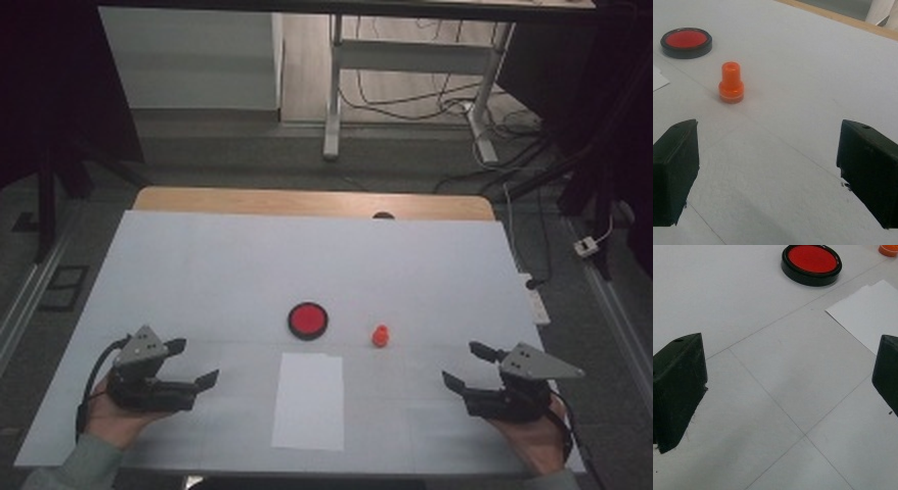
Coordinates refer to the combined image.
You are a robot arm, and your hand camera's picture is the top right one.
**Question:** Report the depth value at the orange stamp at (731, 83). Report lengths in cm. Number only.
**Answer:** 21.3

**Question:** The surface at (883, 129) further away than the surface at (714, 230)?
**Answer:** Yes.

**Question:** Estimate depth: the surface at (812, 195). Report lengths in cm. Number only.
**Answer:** 16.8

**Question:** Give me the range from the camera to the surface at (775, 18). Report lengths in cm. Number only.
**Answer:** 40.5

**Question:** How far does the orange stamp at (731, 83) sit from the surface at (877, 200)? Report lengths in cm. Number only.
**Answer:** 16.8

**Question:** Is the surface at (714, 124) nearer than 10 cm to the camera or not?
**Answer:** No.

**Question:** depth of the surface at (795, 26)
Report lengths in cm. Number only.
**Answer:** 38.2

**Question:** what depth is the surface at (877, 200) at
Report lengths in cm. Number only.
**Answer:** 8.0

